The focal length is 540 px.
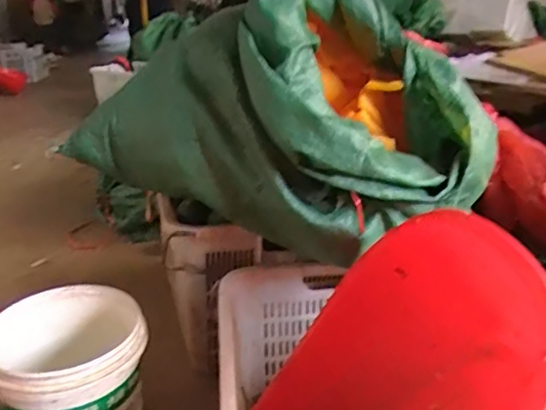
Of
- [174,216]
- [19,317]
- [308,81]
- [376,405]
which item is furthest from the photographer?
[174,216]

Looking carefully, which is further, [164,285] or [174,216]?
[164,285]

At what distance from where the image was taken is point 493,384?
751 millimetres

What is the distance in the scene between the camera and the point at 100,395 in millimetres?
852

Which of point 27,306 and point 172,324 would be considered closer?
point 27,306

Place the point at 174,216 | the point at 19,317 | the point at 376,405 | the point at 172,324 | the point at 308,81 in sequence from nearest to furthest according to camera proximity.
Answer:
the point at 376,405 < the point at 308,81 < the point at 19,317 < the point at 174,216 < the point at 172,324

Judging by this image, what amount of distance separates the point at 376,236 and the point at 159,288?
0.863m

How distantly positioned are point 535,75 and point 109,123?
1.626 meters

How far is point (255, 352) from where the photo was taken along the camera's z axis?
3.445ft

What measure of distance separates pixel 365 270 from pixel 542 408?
0.387 meters

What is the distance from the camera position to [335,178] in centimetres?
82.8

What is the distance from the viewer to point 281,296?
1039 millimetres

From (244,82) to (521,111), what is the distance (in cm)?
130.3

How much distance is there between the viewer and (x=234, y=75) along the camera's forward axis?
89.7 centimetres

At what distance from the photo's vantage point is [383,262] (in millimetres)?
849

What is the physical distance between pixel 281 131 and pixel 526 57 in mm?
1528

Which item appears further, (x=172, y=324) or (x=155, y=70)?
(x=172, y=324)

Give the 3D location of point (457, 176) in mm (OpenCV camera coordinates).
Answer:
(287, -46, 868)

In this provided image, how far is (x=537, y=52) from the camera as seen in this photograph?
6.444 ft

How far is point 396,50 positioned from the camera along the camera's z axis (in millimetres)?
1037

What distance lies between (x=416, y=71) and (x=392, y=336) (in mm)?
497

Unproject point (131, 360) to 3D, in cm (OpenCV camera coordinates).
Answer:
(-22.9, 25.0, 87.0)

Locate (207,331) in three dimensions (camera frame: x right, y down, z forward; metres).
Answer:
(-0.135, 0.259, 1.115)
